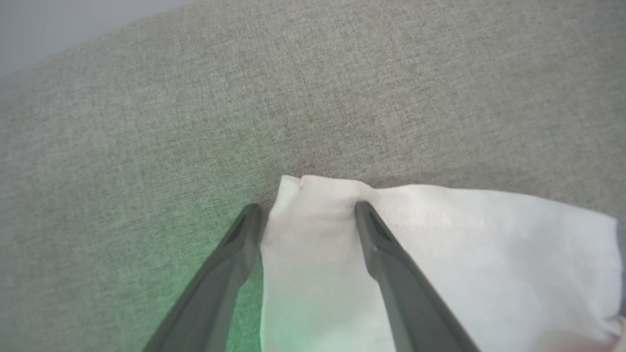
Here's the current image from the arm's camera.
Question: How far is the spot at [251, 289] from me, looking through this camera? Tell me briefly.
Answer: It's about 10.0 cm away.

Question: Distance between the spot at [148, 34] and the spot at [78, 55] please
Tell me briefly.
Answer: It's about 3.8 cm.

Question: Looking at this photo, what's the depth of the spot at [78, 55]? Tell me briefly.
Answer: It's 11.6 cm away.

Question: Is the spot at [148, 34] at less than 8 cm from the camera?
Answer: no

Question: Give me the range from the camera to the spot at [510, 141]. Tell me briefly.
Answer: Somewhere near 11.0 cm.

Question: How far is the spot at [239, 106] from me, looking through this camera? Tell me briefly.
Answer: About 11.4 cm.

